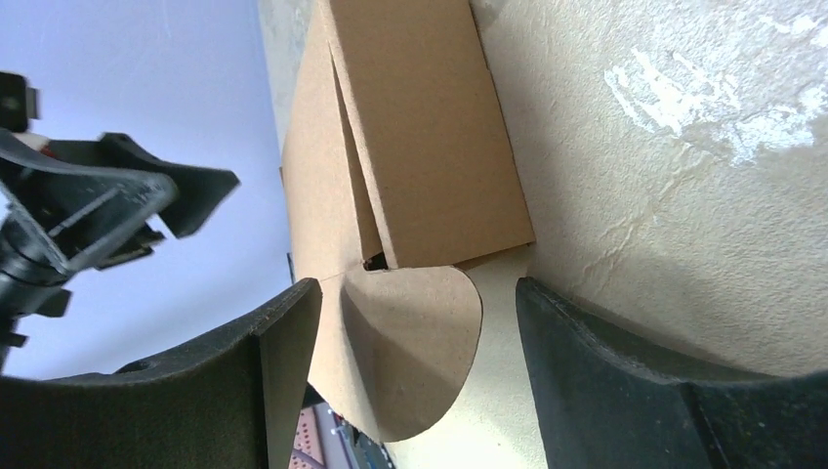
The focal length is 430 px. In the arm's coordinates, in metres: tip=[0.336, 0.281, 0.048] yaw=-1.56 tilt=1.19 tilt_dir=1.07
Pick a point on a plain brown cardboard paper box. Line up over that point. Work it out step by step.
Plain brown cardboard paper box: pixel (400, 181)
Where the gripper would land: (417, 284)
Gap right in the image ≈ 0.010 m (measured in the arm's xy plane; from this camera angle, the point appears left of the landing spot)
Gap up in the image ≈ 0.042 m
Image right, in the arm's axes = (cos(yaw), sin(yaw)) = (cos(-1.56), sin(-1.56)) = (0.011, -1.000)
Image up, in the arm's axes = (-sin(yaw), cos(yaw)) = (1.000, 0.011)
Move = gap right × image right + gap up × image up = 0.010 × (0.011, -1.000) + 0.042 × (1.000, 0.011) = (0.042, -0.010) m
New position = tip + move = (0.336, 0.281) + (0.042, -0.010) = (0.378, 0.271) m
Length of the move = √(0.042² + (-0.010)²) = 0.043 m
Lined up before the move (within 0.02 m)? 0.043 ≥ 0.02, so no
